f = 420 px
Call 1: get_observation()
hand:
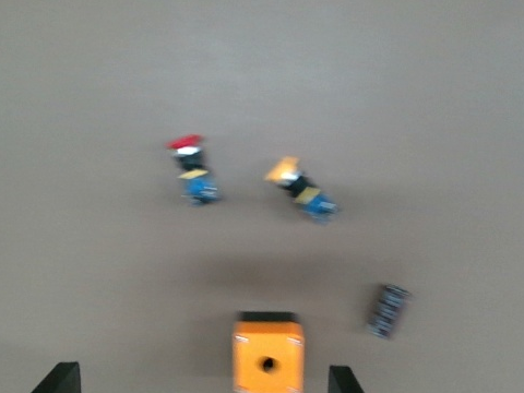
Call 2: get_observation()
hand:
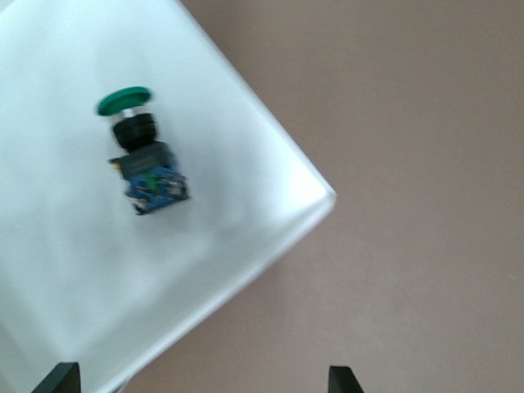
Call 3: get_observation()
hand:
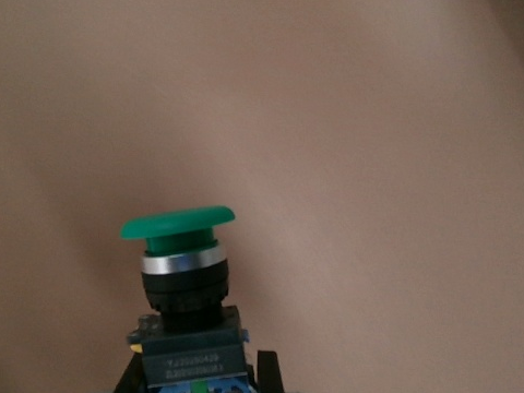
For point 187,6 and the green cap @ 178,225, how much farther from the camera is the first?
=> 7.0 inches.
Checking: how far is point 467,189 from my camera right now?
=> The camera is 12.3 inches from point 467,189.
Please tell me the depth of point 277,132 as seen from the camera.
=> I'd estimate 12.0 inches.
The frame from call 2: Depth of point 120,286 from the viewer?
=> Close to 12.0 inches.
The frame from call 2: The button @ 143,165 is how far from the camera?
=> The depth is 10.3 inches.
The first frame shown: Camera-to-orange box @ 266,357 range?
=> I'd say 19.0 inches.
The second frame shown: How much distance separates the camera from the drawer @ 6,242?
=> 11.9 inches.
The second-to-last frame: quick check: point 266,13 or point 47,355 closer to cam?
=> The nearer one is point 47,355.
